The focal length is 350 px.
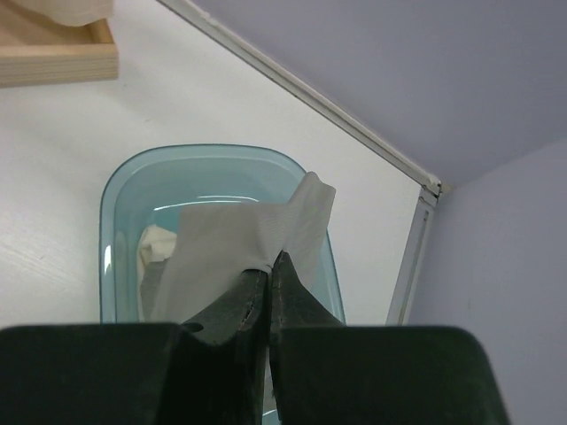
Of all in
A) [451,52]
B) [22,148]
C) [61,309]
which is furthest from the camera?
[451,52]

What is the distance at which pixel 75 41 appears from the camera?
0.470m

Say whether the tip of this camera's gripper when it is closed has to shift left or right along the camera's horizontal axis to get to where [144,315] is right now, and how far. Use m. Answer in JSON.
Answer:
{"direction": "left", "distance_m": 0.147}

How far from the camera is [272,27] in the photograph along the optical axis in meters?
0.570

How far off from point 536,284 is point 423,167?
309 mm

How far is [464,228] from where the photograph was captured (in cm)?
60.5

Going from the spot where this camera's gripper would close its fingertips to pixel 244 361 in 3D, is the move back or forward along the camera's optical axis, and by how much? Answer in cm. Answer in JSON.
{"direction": "back", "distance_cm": 8.4}

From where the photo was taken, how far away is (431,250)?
0.638 m

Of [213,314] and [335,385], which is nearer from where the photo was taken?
[335,385]

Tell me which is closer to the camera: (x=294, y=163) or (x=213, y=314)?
(x=213, y=314)

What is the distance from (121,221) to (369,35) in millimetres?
431

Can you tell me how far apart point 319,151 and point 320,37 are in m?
0.179

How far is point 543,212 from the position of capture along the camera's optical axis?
0.480 m

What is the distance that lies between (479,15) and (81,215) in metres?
0.548

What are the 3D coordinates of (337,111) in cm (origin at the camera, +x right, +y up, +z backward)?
(9.6, 19.0, -63.9)

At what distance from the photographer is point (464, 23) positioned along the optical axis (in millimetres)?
450

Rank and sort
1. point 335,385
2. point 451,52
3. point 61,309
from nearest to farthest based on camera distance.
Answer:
1. point 335,385
2. point 61,309
3. point 451,52

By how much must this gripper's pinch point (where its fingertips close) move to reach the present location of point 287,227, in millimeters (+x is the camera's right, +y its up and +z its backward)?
(6, 14, -13)

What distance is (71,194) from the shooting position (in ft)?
1.358

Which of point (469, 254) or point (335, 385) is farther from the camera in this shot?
point (469, 254)

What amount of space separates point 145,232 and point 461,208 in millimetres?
542

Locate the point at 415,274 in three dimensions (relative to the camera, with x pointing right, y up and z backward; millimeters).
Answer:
(227, -103, -610)

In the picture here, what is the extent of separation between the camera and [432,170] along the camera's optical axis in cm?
68.0

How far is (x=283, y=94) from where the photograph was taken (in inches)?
23.55

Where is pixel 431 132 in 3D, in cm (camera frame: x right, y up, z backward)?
(25.5, 14.5, -61.1)

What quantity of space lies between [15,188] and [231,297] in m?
0.419

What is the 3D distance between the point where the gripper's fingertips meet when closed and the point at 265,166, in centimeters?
30.4
